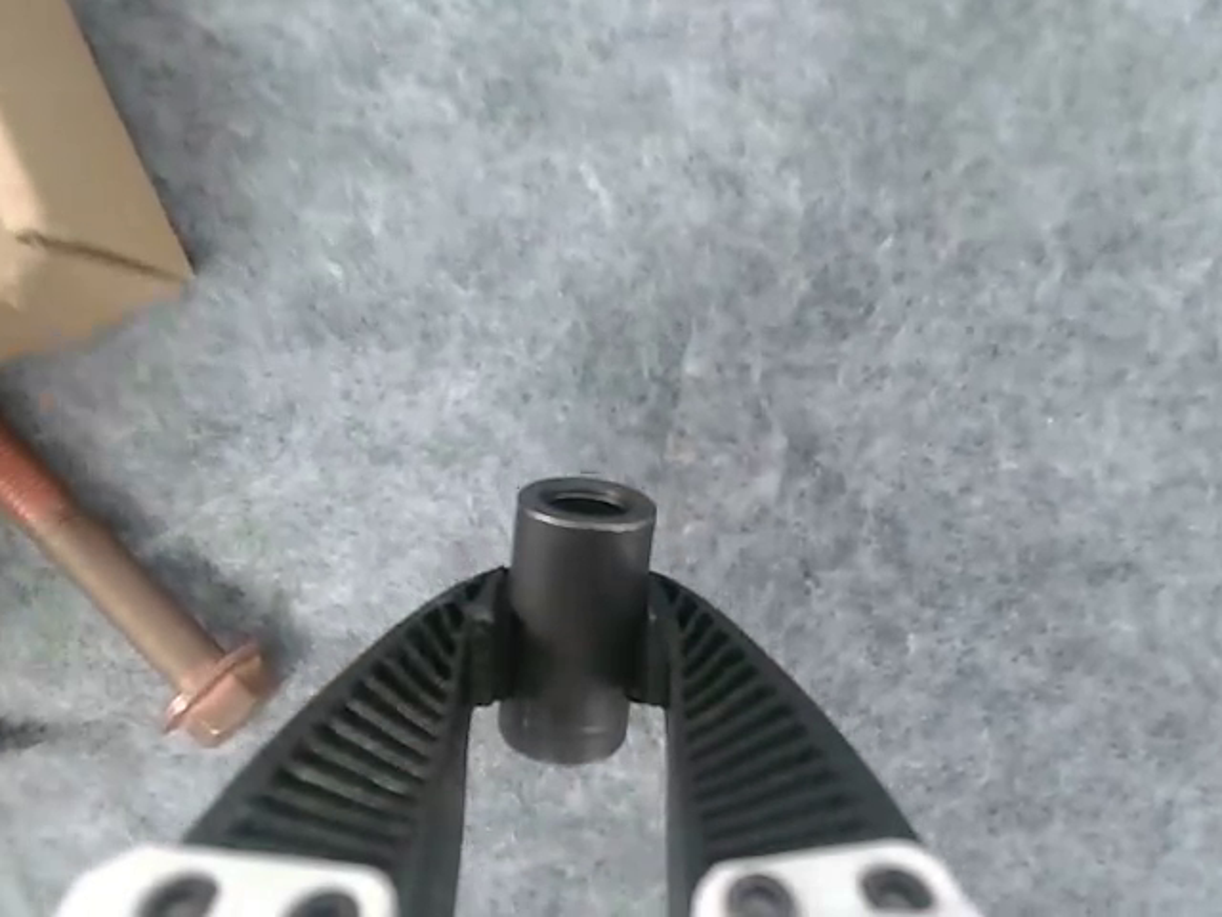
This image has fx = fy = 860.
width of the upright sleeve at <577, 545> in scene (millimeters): 19
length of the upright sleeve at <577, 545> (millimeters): 41
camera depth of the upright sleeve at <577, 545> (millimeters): 115
